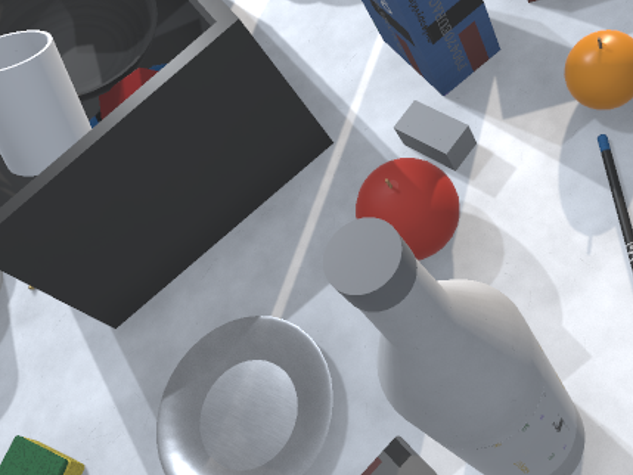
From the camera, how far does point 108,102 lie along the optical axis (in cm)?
72.7

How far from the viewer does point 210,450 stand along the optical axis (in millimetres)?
607

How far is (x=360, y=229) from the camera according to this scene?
0.903 feet

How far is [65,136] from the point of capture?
632mm

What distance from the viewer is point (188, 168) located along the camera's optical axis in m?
0.626

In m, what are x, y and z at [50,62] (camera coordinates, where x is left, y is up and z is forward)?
(0.205, 0.135, 0.608)

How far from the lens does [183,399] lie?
631mm

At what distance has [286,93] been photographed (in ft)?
2.057

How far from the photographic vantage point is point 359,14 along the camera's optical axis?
2.462 feet

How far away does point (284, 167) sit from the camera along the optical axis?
682mm

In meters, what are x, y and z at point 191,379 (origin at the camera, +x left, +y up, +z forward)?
(0.102, -0.116, 0.635)
